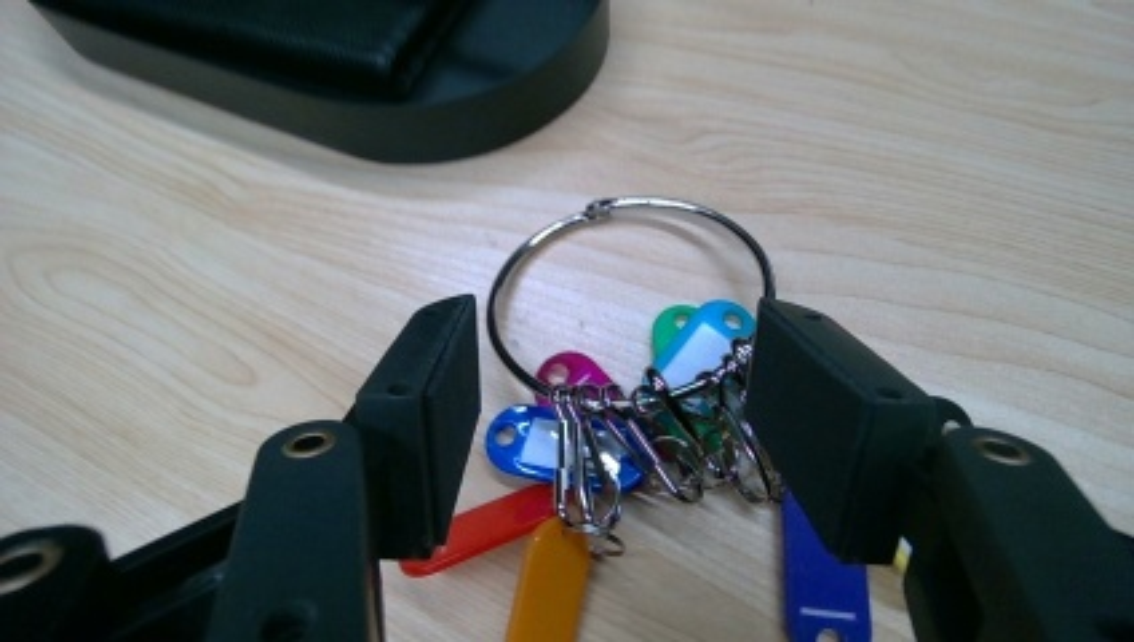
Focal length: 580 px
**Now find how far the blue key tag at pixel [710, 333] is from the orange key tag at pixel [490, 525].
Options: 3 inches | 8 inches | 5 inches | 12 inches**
3 inches

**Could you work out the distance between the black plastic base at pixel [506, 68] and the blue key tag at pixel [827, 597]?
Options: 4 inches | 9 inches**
9 inches

